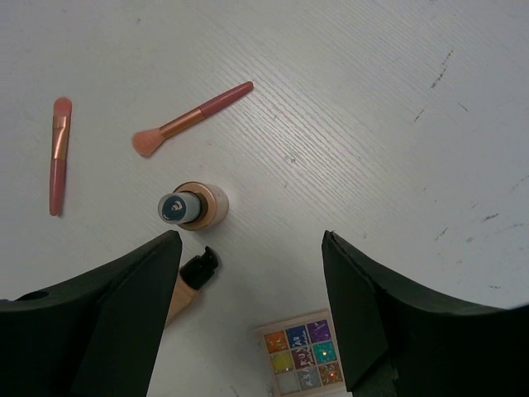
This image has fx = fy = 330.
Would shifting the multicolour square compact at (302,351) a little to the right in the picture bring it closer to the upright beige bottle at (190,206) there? no
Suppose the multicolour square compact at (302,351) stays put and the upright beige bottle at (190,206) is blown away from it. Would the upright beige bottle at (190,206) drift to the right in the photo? no
